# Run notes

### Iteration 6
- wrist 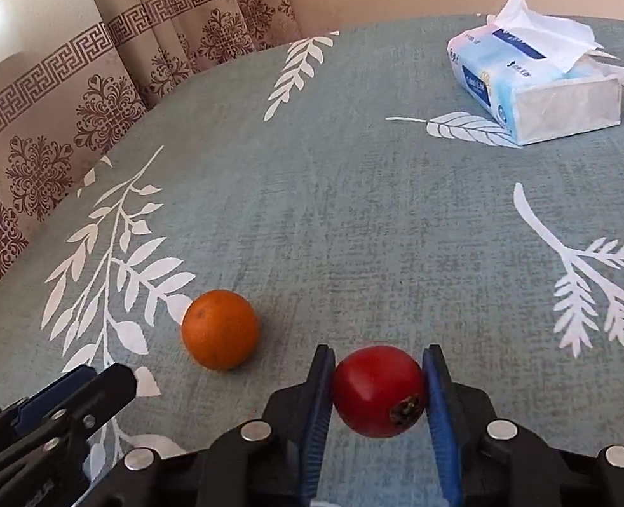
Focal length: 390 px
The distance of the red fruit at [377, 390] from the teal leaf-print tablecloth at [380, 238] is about 5 inches.

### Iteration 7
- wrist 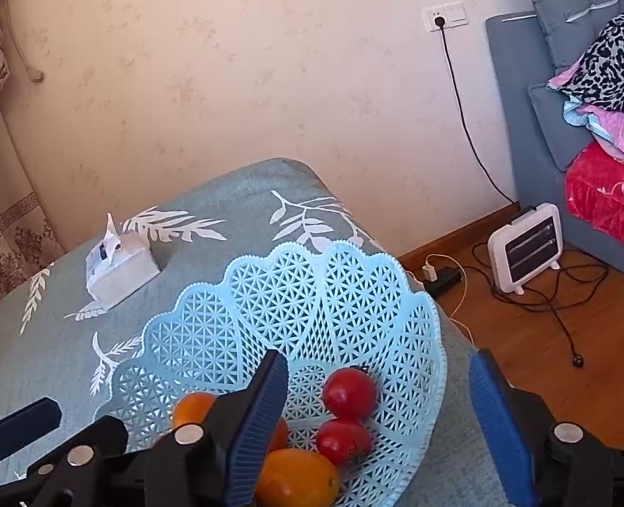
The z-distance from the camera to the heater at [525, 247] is 46 inches.
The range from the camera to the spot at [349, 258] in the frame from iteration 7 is 9 inches.
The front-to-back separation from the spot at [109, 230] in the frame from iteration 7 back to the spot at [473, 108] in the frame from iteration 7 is 32 inches.
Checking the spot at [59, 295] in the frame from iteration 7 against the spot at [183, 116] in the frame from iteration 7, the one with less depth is the spot at [59, 295] in the frame from iteration 7.
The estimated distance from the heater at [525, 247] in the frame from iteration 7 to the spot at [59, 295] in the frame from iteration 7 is 50 inches.
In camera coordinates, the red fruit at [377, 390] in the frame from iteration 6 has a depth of 4 inches.
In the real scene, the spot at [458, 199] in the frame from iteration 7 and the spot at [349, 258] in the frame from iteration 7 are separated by 54 inches, point to point.
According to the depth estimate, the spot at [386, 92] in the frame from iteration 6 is 13 inches from the camera.
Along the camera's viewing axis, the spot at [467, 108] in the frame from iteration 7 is 52 inches out.
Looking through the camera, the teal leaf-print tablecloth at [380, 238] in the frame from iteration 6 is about 8 inches away.
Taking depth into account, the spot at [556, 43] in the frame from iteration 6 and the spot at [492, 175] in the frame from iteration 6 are 4 inches apart.
